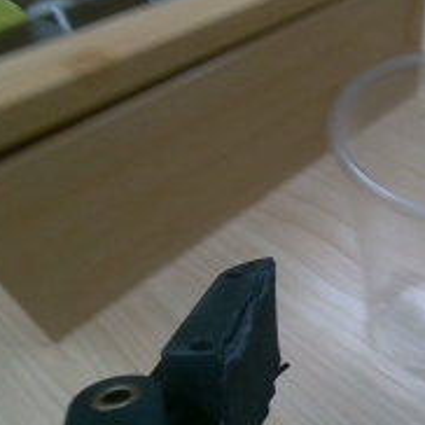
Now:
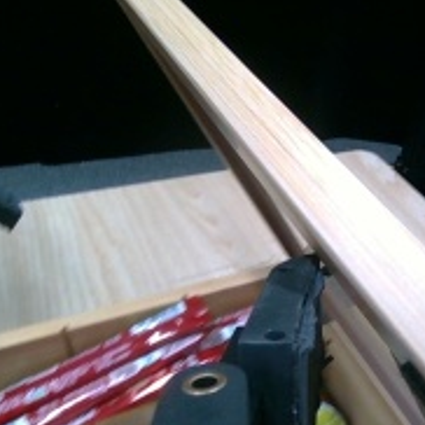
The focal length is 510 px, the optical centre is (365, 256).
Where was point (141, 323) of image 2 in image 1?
out of view
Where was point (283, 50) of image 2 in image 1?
out of view
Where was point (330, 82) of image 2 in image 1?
out of view
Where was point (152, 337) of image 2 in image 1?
out of view
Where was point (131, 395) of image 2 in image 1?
out of view
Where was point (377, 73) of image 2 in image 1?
out of view
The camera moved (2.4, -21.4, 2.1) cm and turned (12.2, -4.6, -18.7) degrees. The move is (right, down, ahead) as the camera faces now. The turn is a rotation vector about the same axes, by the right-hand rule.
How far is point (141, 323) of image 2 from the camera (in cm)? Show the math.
Same point in image 1: out of view, so can't triangulate
Estimated depth: about 31.1 cm
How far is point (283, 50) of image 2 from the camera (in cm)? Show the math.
Same point in image 1: out of view, so can't triangulate
Estimated depth: about 137.3 cm
